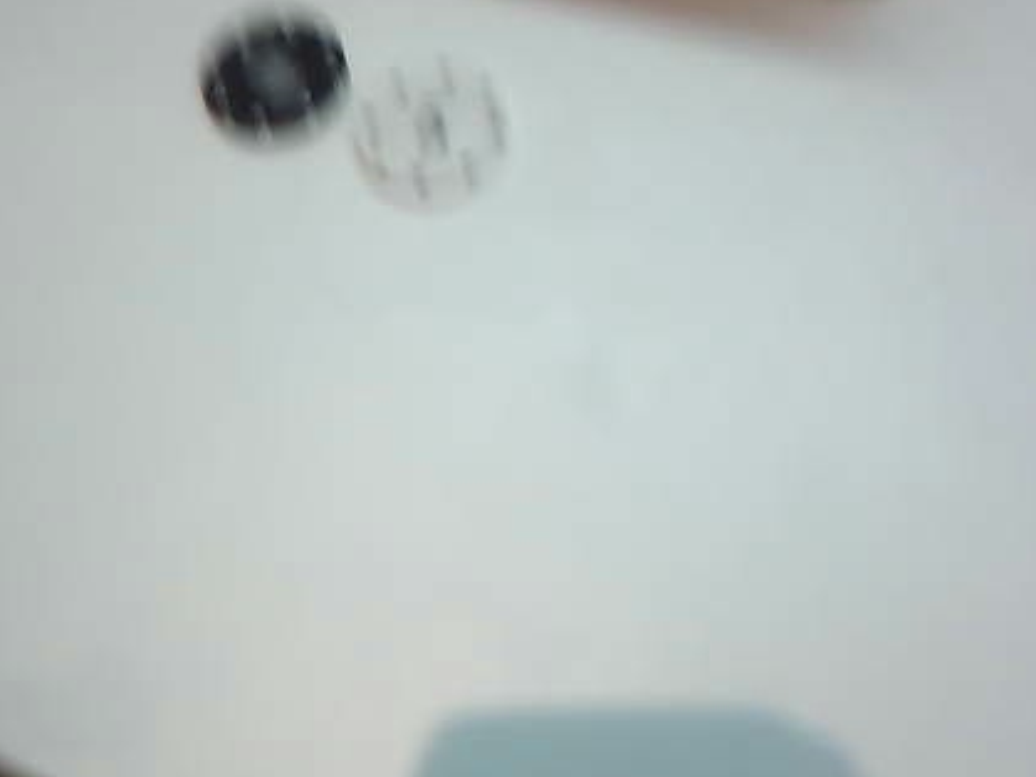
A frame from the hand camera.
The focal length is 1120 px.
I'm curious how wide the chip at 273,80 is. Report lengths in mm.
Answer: The real width of the chip at 273,80 is roughly 39 millimetres.
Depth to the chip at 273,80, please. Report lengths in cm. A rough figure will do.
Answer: The depth of the chip at 273,80 is 30 centimetres.
